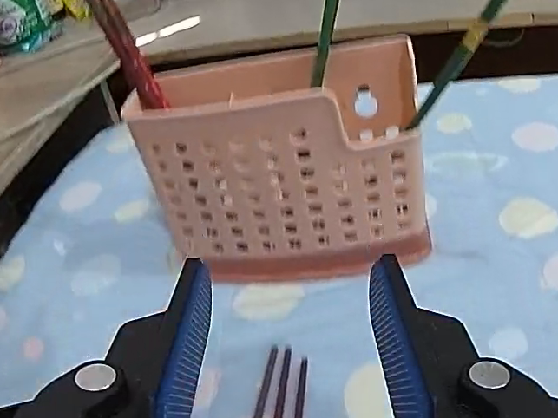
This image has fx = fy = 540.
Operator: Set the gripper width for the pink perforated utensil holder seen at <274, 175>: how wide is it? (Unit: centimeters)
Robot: Maybe 17.7 centimeters.
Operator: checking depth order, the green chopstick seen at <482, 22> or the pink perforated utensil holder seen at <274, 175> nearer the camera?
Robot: The green chopstick is closest.
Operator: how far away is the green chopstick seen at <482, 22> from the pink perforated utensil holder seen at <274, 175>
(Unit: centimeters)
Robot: Estimated: 15.9 centimeters.
